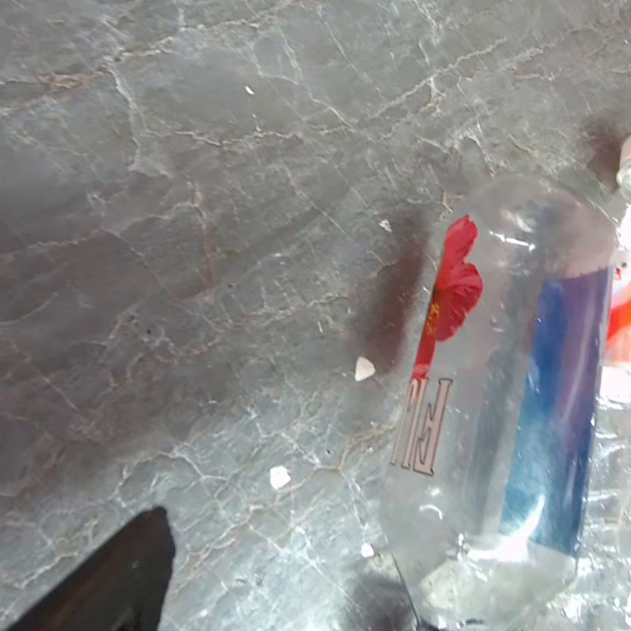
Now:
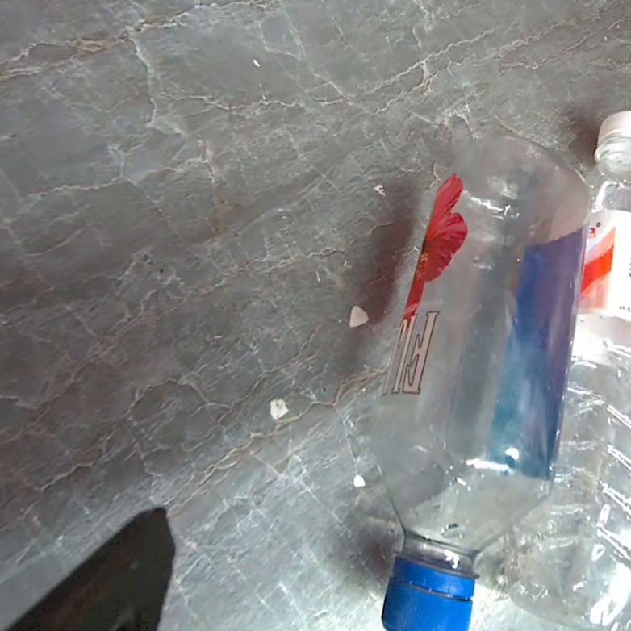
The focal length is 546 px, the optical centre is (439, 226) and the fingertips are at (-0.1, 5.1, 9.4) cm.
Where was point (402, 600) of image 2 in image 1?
out of view
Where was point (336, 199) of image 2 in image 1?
[338, 239]
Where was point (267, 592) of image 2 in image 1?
out of view
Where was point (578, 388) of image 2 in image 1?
[602, 432]
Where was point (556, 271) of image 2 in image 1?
[579, 323]
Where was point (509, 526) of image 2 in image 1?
[529, 609]
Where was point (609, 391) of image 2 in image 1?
out of view
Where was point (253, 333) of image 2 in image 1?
[251, 395]
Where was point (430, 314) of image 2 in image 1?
[443, 381]
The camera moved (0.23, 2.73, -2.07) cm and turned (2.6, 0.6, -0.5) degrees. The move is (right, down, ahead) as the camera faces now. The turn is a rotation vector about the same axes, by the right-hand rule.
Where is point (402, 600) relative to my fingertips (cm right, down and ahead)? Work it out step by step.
Match in image 1: out of view, so can't triangulate
Depth by eye ~ 18.2 cm
Right of the camera ~ -1.2 cm
Down from the camera ~ 11.7 cm
From the fingertips = (right, down, depth) - fingertips = (-1.2, 11.7, 18.2) - (-0.1, 5.1, 9.4) = (-1.1, 6.6, 8.8) cm
If I closed now, would that point be between the fingertips? no
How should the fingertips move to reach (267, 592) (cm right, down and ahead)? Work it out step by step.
Match in image 1: out of view, so can't triangulate
Depth by eye ~ 20.0 cm
Right of the camera ~ -6.3 cm
Down from the camera ~ 12.6 cm
From the fingertips = (right, down, depth) - fingertips = (-6.3, 12.6, 20.0) - (-0.1, 5.1, 9.4) = (-6.2, 7.5, 10.6) cm
If I closed now, would that point be between the fingertips? no
